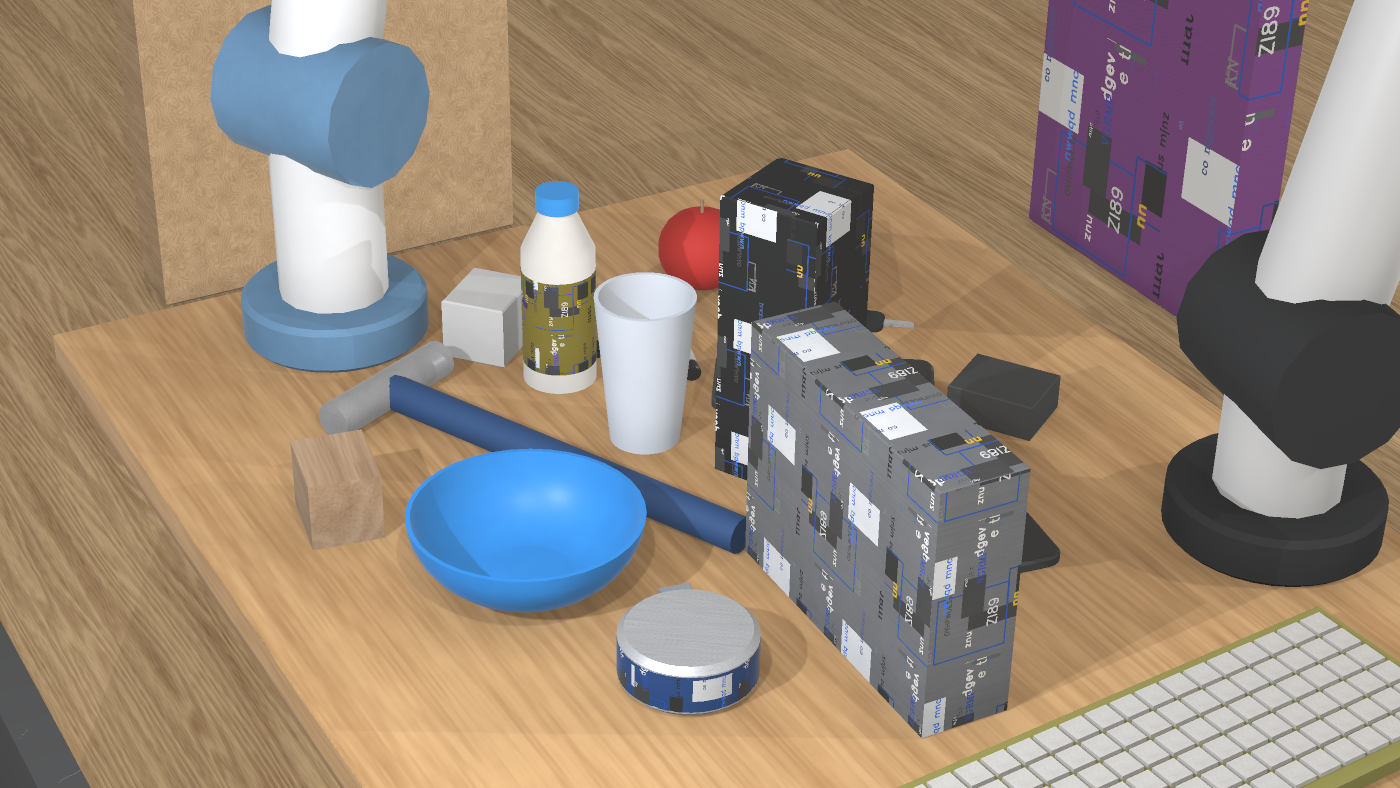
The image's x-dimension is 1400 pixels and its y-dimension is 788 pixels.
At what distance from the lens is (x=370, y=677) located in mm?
1455

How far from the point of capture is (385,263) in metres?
1.785

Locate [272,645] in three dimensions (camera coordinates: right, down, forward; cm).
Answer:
(-25.8, 15.2, 148.0)

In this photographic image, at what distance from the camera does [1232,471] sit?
5.116 feet

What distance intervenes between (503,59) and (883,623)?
7.601 feet

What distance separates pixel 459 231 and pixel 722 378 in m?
2.146

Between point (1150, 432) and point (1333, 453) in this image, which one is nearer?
point (1333, 453)

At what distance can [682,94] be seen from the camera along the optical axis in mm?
4198

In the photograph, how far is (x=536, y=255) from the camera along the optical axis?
1.691 m

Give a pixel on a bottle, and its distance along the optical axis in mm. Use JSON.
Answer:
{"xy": [558, 294], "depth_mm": 1699}

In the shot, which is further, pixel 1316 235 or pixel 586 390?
pixel 586 390

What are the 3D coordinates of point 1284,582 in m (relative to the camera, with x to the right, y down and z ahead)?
(0.367, 0.118, 1.542)

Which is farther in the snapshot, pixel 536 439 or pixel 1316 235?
pixel 536 439

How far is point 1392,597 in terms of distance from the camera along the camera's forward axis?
154.0cm

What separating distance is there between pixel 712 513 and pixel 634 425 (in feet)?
0.392

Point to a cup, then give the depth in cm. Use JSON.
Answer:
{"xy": [645, 357], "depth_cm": 162.5}

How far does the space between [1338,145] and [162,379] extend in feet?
2.716

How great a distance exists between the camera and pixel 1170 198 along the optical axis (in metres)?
3.480

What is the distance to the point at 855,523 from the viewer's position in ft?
4.673
